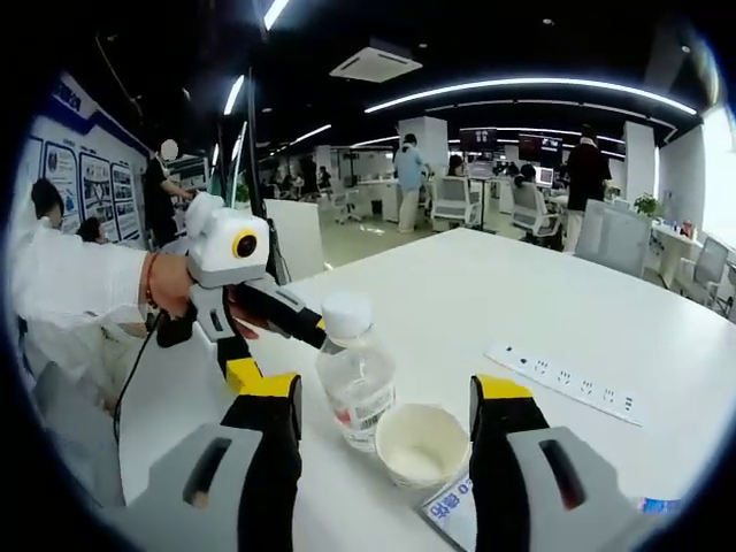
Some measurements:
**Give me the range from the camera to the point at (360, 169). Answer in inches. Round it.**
199 inches

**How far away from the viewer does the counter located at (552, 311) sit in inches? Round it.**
15 inches

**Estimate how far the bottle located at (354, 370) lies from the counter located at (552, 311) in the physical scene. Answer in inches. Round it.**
17 inches

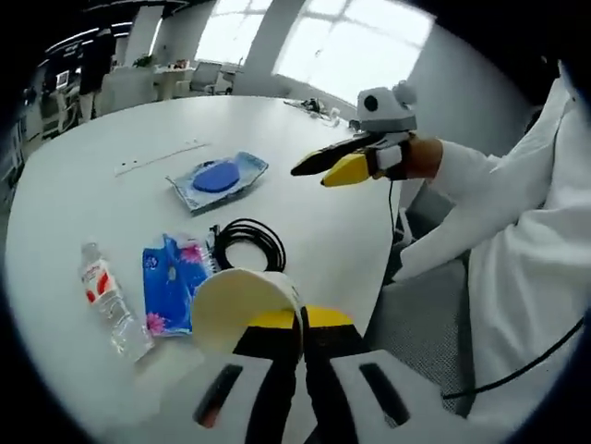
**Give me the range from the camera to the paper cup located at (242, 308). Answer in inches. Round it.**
4 inches

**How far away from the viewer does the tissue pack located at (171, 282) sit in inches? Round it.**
8 inches

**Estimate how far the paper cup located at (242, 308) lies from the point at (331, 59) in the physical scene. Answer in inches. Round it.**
108 inches

